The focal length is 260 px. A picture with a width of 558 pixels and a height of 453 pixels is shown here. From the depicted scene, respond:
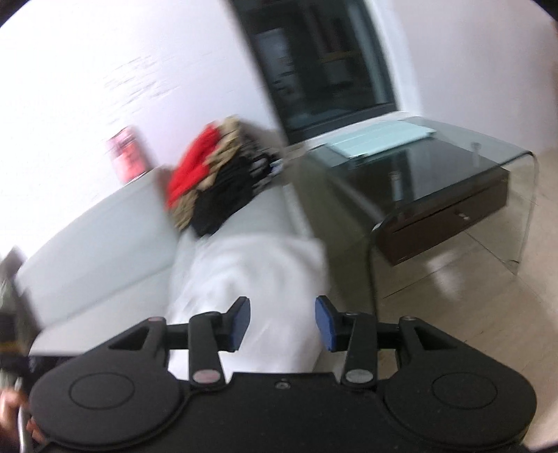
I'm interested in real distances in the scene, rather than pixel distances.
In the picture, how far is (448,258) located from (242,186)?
2.311 feet

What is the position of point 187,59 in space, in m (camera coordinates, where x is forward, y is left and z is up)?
(0.537, 0.261, 0.496)

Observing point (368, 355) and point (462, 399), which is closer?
point (462, 399)

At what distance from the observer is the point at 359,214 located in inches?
18.63

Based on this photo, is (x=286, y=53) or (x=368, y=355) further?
(x=286, y=53)

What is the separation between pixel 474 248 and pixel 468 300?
0.757 feet

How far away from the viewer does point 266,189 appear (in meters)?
0.516

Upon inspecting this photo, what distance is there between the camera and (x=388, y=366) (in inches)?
21.77

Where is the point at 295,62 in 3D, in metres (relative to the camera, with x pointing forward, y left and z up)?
(0.661, -0.038, 0.553)

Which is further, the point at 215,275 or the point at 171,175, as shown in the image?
the point at 171,175

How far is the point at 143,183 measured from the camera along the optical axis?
596 millimetres

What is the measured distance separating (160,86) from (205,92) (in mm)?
132

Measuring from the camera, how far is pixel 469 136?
19.53 inches

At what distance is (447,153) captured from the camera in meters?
0.467

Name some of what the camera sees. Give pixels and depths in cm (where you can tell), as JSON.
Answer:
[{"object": "glass side table", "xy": [435, 181]}, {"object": "pink can", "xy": [127, 156], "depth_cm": 61.7}]

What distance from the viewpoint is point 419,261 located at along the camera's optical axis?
31.04 inches

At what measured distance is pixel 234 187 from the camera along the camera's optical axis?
0.478 metres

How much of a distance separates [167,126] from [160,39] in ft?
0.884
